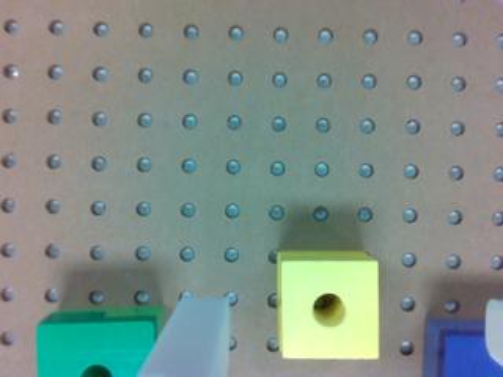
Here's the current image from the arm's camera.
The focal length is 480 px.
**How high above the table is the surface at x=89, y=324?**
0.029 m

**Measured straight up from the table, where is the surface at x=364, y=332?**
0.031 m

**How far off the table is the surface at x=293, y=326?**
0.031 m

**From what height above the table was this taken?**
0.271 m

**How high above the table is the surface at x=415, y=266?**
0.000 m

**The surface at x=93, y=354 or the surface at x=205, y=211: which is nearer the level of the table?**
the surface at x=205, y=211

